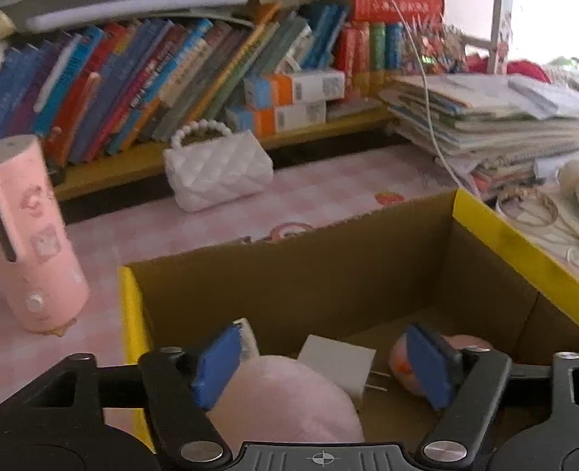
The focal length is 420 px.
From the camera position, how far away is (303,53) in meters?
0.610

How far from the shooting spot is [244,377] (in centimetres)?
17.7

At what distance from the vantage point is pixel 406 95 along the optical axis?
1.926 feet

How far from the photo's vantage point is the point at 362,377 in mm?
263

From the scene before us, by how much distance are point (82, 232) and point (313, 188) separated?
0.302 metres

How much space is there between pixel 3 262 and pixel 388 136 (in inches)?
23.17

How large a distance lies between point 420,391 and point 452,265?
104 mm

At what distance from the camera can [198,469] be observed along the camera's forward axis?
0.058m

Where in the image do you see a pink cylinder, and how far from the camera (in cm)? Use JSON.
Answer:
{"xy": [24, 235], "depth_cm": 28.4}

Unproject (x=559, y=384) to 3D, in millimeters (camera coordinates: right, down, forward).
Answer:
(57, 32, 71)

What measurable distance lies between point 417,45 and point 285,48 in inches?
9.17

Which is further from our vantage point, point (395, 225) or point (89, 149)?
point (89, 149)

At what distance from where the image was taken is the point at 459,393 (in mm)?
75

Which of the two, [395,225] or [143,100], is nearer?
[395,225]

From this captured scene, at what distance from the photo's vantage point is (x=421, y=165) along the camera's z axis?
592mm

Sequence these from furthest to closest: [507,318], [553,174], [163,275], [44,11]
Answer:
1. [553,174]
2. [44,11]
3. [507,318]
4. [163,275]

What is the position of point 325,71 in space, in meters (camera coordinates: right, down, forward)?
(0.053, -0.254, 0.606)

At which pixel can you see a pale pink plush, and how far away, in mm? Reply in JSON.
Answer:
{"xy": [279, 393], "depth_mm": 165}

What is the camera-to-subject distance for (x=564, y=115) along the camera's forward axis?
19.07 inches
